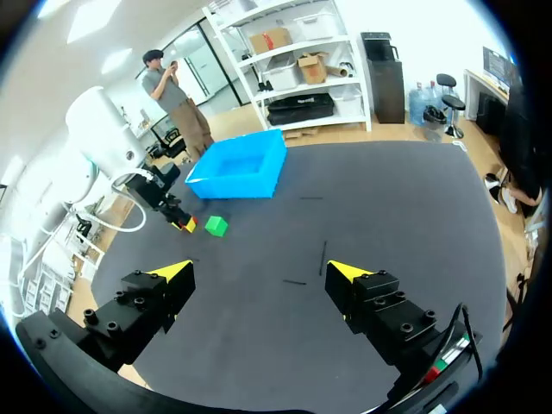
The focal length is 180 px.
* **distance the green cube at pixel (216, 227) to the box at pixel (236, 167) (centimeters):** 21.6
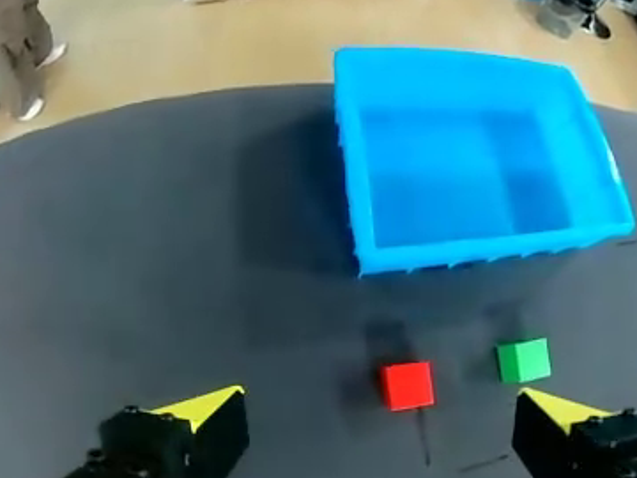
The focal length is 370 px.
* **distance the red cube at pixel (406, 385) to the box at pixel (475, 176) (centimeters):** 18.6
